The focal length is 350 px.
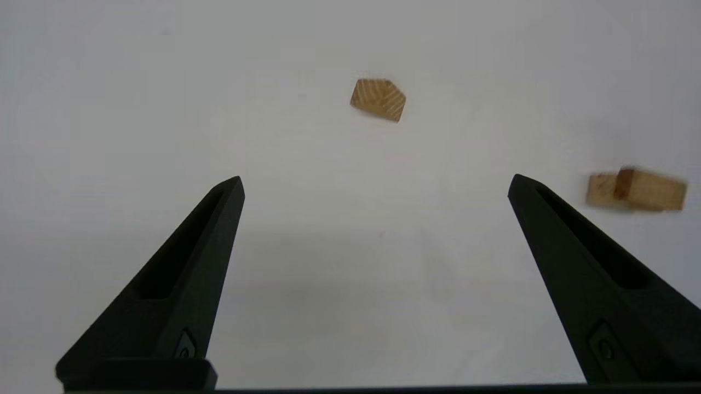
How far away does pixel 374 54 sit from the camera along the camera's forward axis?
32.1cm

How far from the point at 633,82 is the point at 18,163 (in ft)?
1.879

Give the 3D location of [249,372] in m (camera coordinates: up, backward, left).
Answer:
(-0.150, -0.307, 0.093)

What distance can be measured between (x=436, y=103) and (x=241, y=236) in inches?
8.46

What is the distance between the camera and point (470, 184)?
1.114 ft

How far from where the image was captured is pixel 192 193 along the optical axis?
0.975 ft

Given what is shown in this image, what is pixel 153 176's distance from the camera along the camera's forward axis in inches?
11.48

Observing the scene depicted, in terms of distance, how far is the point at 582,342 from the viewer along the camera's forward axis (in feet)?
0.279

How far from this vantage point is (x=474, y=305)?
34.3cm

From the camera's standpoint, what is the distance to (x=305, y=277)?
1.032 ft

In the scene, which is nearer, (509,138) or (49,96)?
(49,96)

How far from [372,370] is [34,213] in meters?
0.311

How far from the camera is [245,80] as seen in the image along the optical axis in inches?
11.92

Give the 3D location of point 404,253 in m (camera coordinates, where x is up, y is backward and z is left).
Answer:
(-0.048, -0.330, -0.046)

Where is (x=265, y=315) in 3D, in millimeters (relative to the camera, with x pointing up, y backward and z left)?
(-100, -309, 79)

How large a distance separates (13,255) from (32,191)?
5.2 cm

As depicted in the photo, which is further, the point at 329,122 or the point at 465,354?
the point at 465,354

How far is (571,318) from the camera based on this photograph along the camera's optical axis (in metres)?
0.090

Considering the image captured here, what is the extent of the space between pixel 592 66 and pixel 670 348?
0.389 m

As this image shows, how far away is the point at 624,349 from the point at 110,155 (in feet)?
1.115

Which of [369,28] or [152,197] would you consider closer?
[152,197]

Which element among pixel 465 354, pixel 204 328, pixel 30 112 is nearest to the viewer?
pixel 204 328

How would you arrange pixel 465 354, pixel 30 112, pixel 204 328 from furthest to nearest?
pixel 465 354 → pixel 30 112 → pixel 204 328
